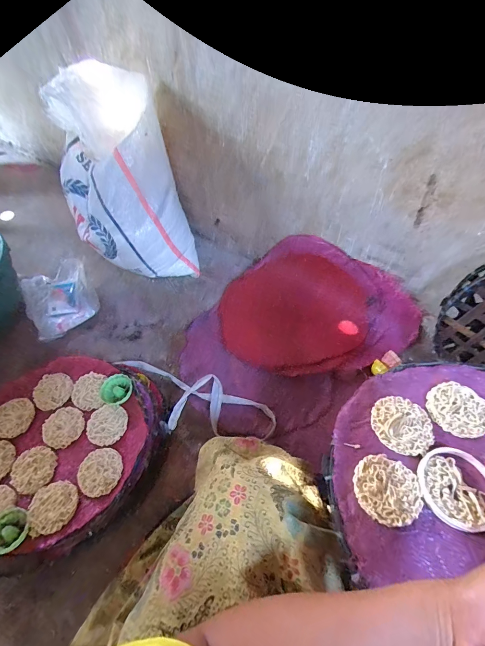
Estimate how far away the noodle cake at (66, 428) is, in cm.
61.4
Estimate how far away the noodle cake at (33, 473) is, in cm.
56.7
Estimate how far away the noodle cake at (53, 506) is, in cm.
52.7
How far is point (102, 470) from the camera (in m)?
0.554
